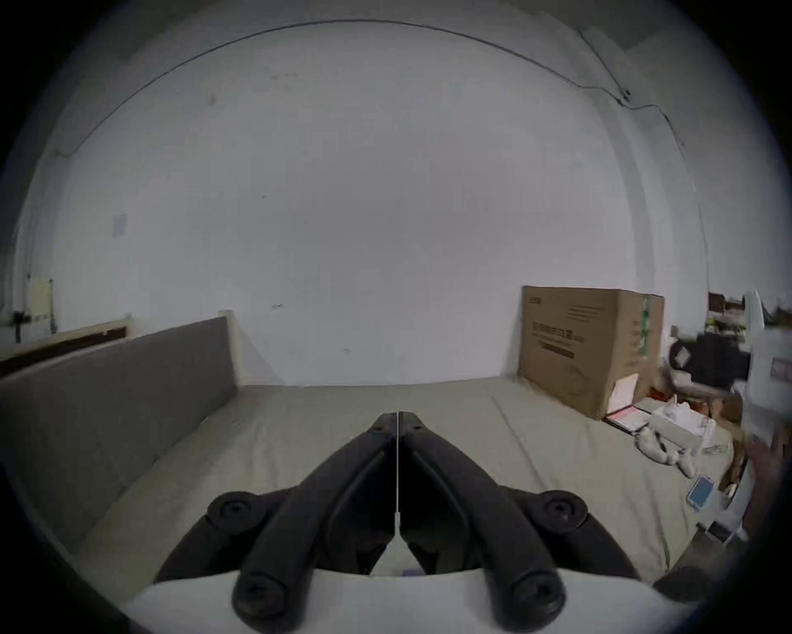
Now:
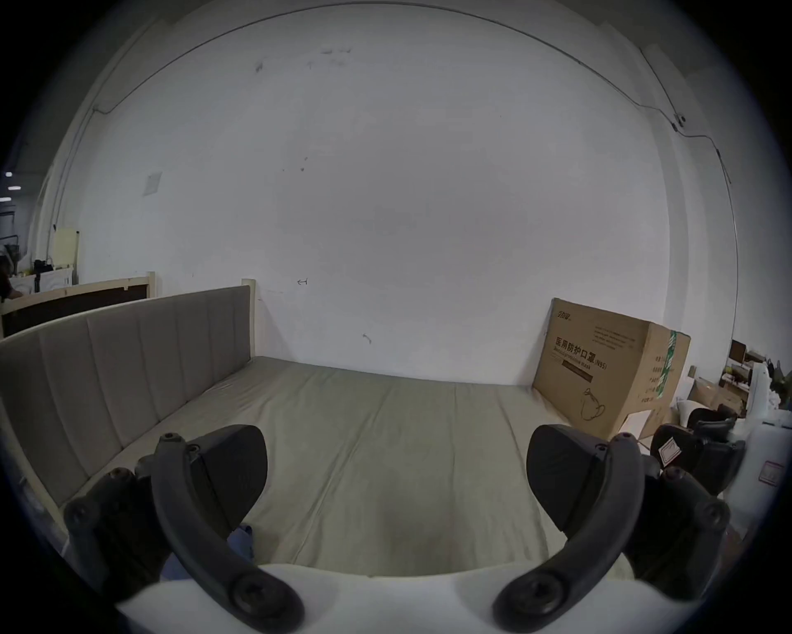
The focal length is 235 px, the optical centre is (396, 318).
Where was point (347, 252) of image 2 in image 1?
[318, 271]
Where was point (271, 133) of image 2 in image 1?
[231, 162]
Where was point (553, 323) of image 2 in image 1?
[527, 310]
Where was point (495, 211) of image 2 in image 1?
[455, 212]
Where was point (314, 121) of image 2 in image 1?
[272, 146]
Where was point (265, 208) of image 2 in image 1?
[233, 237]
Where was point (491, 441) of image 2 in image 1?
[485, 430]
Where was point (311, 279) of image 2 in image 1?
[286, 302]
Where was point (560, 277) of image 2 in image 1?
[527, 265]
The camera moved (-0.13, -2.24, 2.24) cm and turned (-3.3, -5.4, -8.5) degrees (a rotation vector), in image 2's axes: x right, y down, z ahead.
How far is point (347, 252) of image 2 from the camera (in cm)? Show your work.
Match in image 1: (318, 271)
Lens distortion: small
Corrected for the turn = (318, 271) rotated by (3.3, 5.4, 8.5) degrees = (350, 249)
Parallax in x = 350 - 347 = 3 px, too small to triangulate
Estimated depth ≈ 100.4 cm
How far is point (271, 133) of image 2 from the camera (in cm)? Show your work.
Match in image 1: (231, 162)
Lens distortion: too large to triangulate
Estimated depth ≈ 86.0 cm
